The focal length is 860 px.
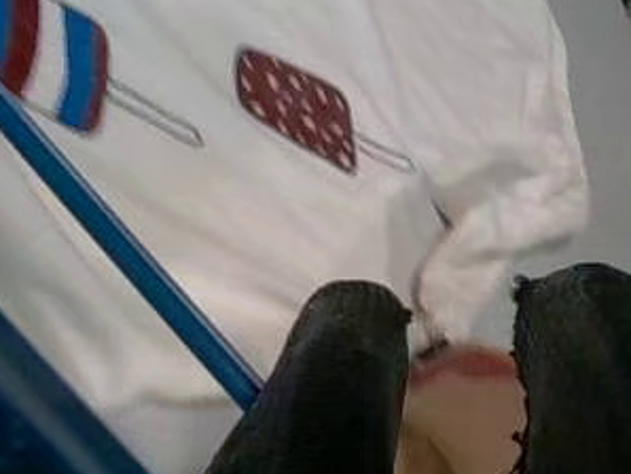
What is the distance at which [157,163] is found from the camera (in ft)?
0.72

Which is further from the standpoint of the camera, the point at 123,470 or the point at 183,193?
the point at 183,193

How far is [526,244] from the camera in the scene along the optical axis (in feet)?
1.17

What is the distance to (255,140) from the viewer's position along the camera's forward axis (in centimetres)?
25.4

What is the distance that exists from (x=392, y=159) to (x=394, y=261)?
0.04 meters

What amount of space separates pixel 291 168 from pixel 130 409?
0.10 m

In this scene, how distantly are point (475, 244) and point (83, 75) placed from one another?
6.69 inches

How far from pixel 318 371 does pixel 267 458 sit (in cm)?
1.3

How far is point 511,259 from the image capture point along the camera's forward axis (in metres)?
0.34

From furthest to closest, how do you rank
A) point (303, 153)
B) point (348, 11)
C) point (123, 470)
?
point (348, 11), point (303, 153), point (123, 470)

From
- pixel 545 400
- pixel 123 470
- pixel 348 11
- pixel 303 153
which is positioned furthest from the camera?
pixel 348 11

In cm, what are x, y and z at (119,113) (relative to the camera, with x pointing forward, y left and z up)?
(21.7, 4.9, 3.1)

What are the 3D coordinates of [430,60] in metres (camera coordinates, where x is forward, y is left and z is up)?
(0.364, -0.050, 0.076)

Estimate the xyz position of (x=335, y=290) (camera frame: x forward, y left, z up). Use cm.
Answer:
(10.1, -0.2, -0.6)

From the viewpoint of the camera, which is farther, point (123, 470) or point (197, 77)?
point (197, 77)

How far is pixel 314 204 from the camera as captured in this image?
26.5cm

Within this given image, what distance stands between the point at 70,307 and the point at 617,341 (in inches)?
5.15

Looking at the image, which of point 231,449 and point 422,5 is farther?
point 422,5

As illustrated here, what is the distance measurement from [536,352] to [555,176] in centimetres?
33.6

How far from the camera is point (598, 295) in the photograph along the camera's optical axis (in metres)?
0.09

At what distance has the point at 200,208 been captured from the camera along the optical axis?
22.6cm

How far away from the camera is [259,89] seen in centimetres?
26.6

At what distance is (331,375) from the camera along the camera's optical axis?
0.08m
